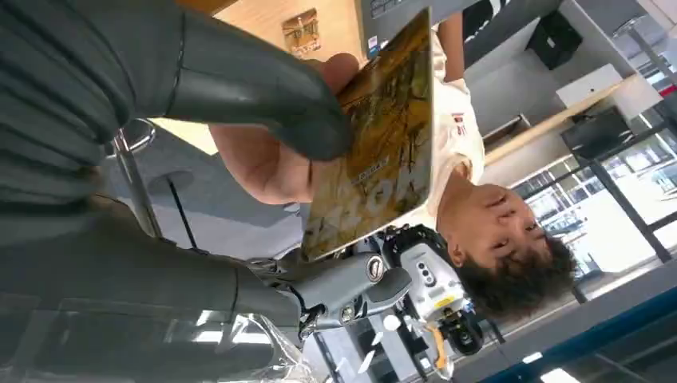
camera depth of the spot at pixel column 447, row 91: 81 centimeters
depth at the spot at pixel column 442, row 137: 76 centimeters
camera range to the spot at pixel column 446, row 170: 72 centimeters
